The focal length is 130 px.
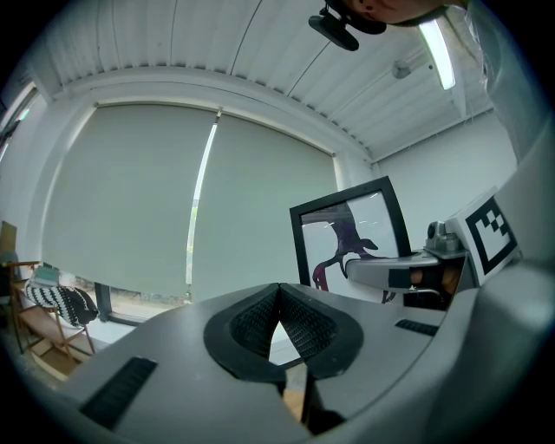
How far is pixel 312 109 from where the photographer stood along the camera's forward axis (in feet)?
5.007

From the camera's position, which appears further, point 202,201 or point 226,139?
point 226,139

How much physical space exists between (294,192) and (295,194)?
0.032 metres

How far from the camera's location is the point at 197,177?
3.305 ft

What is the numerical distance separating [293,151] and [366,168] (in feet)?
5.462

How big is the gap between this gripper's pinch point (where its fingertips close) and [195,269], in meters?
1.056

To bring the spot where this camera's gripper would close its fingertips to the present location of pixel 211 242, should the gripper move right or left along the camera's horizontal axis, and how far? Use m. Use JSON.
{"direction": "left", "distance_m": 0.537}

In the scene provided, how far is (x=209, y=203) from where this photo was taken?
1025 millimetres

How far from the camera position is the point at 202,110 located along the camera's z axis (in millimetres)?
1105

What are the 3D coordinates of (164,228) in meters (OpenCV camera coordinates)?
(-0.866, 0.063, 0.826)

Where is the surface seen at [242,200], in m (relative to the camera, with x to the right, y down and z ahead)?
(-0.316, -0.178, 1.165)

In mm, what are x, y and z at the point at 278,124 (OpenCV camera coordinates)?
(21, -1232, 1466)

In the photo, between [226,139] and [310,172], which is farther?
[310,172]

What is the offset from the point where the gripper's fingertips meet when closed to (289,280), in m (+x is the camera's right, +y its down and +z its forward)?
(0.112, 0.546, 1.123)

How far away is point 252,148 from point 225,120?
48.8cm

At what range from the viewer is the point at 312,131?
5.267 ft

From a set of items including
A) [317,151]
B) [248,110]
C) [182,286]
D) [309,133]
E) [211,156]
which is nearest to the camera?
[182,286]

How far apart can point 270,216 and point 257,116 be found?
4.045ft

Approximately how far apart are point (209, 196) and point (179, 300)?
3.141 ft

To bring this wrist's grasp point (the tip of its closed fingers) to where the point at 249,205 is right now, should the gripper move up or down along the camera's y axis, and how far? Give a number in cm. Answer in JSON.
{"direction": "up", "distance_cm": 18.6}

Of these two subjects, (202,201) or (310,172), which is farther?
(310,172)

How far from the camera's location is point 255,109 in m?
1.268

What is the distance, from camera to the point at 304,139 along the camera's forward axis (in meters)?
1.705

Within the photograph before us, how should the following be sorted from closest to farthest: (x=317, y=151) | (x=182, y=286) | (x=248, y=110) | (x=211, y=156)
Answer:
(x=182, y=286) → (x=211, y=156) → (x=248, y=110) → (x=317, y=151)

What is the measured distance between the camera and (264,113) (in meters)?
1.323

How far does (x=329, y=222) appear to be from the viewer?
0.189m

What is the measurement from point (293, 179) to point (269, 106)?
38.54 inches
